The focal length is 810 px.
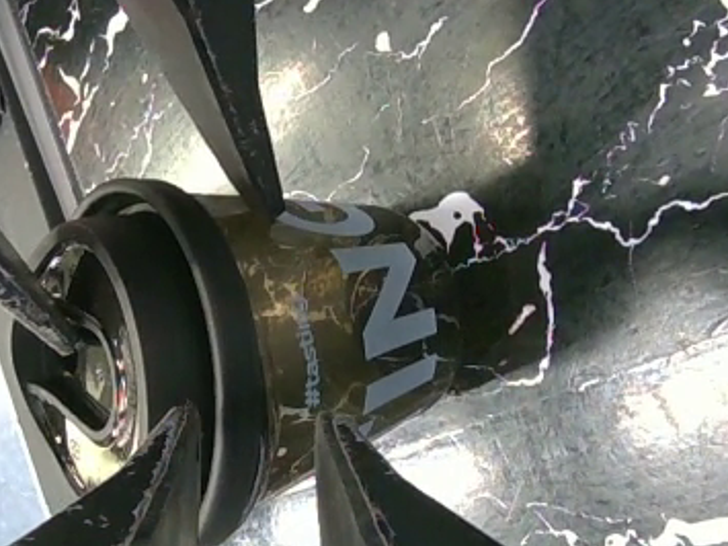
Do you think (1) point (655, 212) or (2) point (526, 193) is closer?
(1) point (655, 212)

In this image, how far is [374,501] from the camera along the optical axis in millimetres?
98

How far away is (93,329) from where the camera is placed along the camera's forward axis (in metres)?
0.174

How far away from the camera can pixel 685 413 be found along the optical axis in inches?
7.76

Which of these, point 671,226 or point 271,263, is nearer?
point 271,263

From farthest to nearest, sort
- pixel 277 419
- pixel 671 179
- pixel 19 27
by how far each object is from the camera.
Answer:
pixel 19 27 > pixel 671 179 > pixel 277 419

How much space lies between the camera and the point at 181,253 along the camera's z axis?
166 millimetres

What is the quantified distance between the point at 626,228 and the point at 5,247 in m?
0.143

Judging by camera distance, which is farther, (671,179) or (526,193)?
(526,193)

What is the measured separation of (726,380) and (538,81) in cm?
8.5

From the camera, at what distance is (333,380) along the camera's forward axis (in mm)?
180

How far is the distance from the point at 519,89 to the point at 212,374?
0.112 metres

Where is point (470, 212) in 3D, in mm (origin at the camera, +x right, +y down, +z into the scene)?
(29, -17, 232)

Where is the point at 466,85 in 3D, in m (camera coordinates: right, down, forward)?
(0.027, -0.051, 0.227)

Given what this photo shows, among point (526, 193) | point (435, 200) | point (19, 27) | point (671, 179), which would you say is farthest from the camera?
point (19, 27)

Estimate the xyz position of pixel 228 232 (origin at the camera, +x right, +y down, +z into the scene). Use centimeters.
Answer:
(-2.9, -0.9, 17.1)

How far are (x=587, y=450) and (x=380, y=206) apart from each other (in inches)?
3.70

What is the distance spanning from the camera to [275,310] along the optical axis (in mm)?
169

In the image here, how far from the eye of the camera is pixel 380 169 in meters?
0.252

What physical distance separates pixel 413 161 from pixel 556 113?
0.047 meters

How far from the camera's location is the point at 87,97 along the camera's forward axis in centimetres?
37.0

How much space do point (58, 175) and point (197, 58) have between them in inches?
11.23

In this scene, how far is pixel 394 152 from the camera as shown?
0.248 meters
